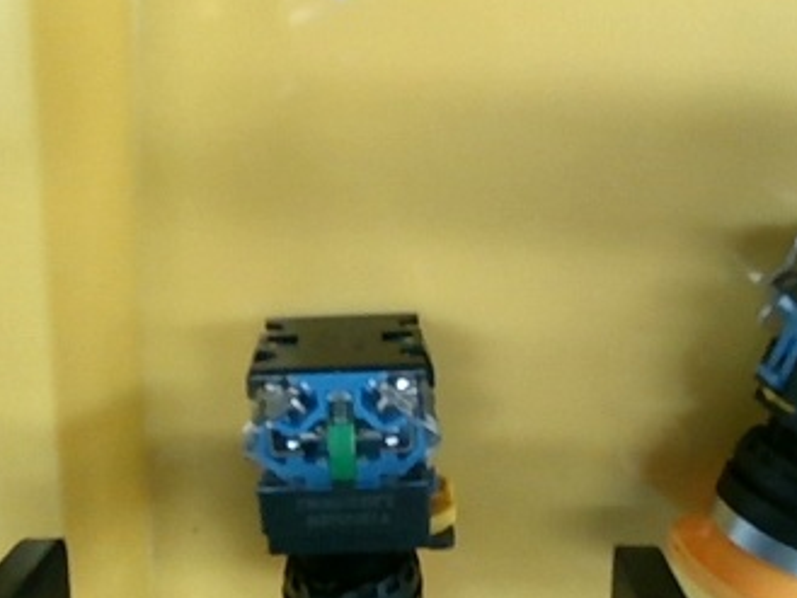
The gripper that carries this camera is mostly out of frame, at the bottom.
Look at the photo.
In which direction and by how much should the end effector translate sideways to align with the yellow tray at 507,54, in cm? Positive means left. -3.0
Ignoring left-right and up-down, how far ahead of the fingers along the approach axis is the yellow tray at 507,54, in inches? 1.3
